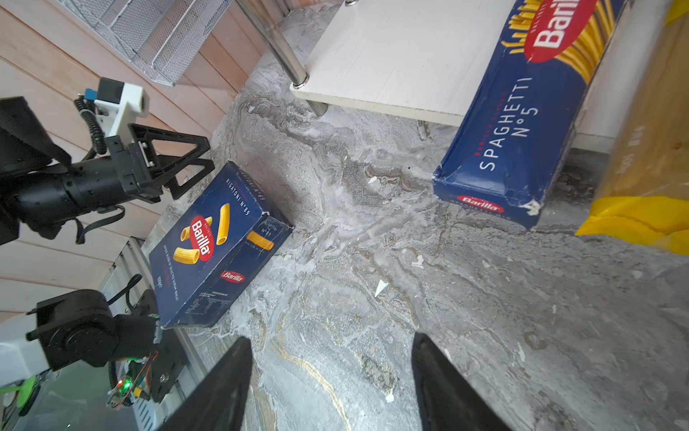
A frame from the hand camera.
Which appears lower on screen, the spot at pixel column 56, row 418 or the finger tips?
The spot at pixel column 56, row 418 is lower in the photo.
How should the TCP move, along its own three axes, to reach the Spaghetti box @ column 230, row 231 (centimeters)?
The gripper should go 12.7 cm left, 8.1 cm down and 21.8 cm forward.
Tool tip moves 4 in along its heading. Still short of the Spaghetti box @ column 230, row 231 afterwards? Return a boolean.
True
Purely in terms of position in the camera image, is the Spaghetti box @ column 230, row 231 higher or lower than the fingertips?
The Spaghetti box @ column 230, row 231 is higher in the camera image.
